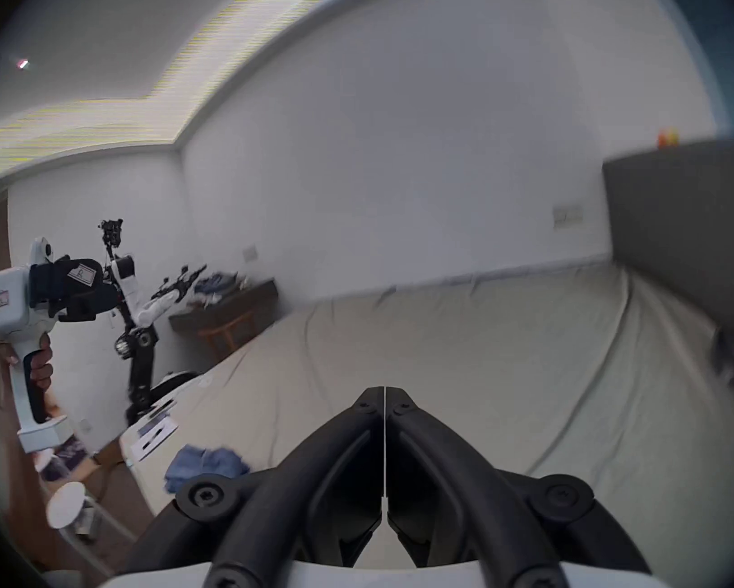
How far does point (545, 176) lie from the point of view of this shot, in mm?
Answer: approximately 999 mm
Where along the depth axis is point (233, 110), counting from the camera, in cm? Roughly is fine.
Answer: approximately 159 cm
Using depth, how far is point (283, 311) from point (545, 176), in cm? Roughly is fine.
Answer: approximately 199 cm
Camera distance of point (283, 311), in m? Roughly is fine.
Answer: approximately 1.98 m
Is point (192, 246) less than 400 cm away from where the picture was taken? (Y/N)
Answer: Y
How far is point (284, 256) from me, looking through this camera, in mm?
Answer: approximately 1800 mm
